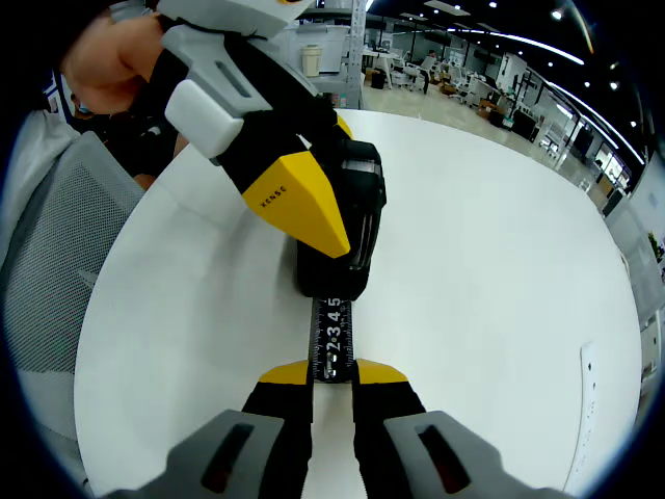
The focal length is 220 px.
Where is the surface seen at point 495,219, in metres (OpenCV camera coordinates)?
(0.183, -0.042, 0.204)

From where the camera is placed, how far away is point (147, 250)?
0.539 feet

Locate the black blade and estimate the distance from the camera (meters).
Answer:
(333,337), 0.118 meters

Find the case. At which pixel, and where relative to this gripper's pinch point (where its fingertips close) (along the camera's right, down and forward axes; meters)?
(360, 195), offset (0.007, -0.090, -0.026)

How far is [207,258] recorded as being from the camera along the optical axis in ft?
0.53

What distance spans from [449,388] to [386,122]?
385 mm

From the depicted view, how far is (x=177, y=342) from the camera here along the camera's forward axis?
12.2cm

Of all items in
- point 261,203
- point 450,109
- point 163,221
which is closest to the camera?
point 261,203

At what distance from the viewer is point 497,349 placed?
12.6 cm

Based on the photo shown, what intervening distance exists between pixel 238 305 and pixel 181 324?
0.169ft

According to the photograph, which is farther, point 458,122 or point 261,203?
point 458,122

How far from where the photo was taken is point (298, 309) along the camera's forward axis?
0.472 feet

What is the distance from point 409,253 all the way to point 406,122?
301 millimetres

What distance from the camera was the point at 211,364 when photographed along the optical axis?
11.7cm

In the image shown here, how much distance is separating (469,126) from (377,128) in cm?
337.1

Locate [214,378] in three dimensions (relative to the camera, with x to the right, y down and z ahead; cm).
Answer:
(-8.0, 8.1, 11.2)

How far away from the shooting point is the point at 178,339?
0.403ft

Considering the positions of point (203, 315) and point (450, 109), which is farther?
point (450, 109)

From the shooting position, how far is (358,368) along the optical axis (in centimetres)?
9.2
